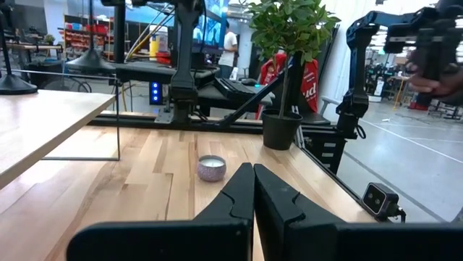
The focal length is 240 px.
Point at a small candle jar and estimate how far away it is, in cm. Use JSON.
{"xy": [211, 164], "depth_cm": 57.2}
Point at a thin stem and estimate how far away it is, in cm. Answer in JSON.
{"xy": [285, 85], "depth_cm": 77.2}
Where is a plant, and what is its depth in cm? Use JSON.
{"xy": [293, 24], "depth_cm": 66.3}
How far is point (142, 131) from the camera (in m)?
0.851
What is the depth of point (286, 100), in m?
0.861
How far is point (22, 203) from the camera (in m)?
0.418
